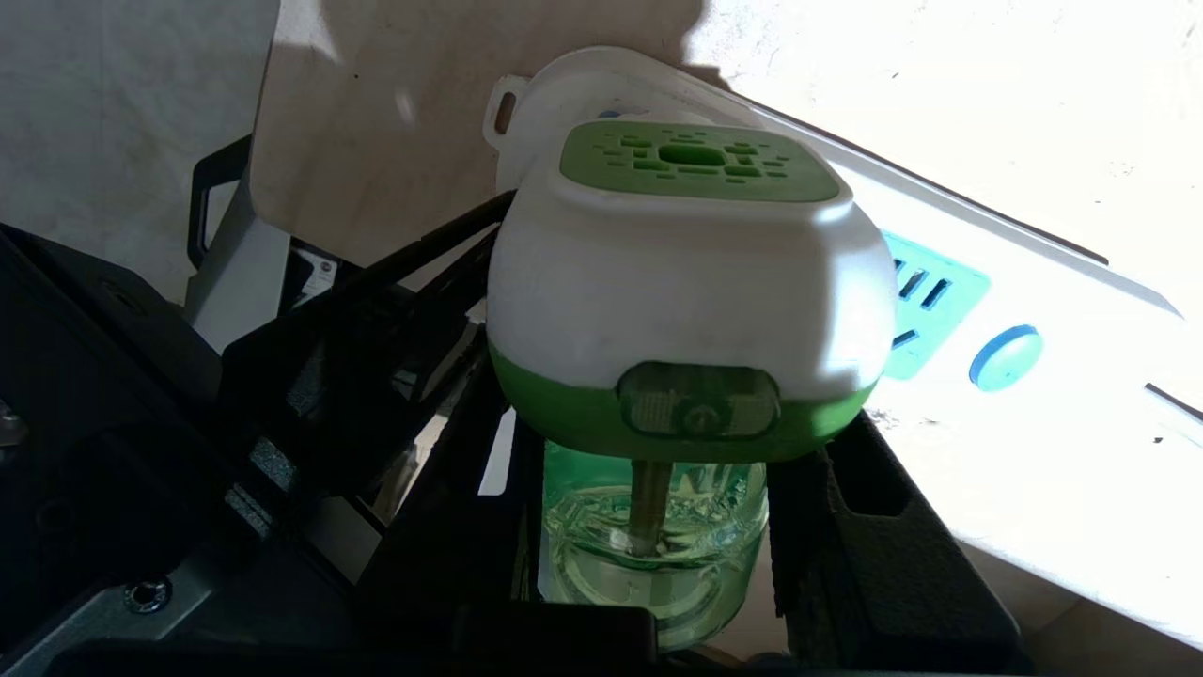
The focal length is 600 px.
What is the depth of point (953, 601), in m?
0.067
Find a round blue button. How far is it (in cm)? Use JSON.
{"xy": [1008, 355], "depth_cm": 15.9}
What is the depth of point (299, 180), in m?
0.178
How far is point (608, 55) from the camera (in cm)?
14.3
